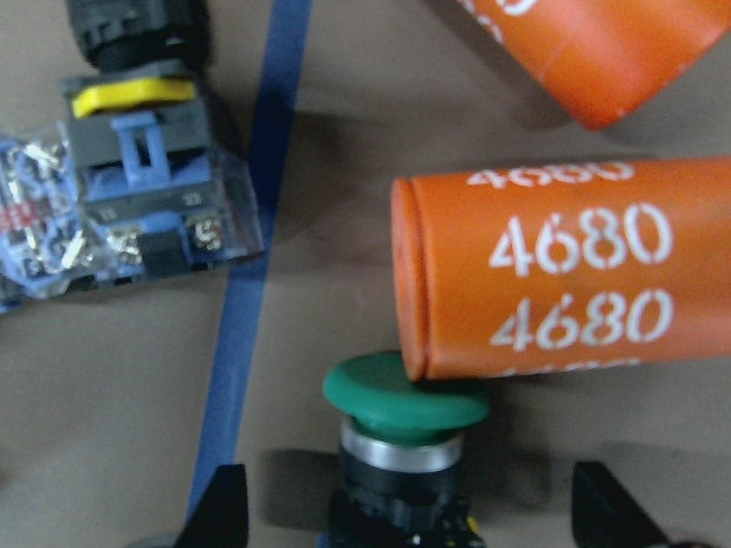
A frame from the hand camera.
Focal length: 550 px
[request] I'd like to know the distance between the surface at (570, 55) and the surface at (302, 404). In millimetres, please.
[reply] 106
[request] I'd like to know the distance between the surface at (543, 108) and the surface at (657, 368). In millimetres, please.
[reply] 77
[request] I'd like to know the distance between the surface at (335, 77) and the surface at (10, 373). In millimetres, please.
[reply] 115
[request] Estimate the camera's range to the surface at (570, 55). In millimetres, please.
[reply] 111
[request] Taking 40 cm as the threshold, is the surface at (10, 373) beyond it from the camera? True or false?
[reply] false
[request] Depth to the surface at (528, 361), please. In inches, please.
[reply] 4.3
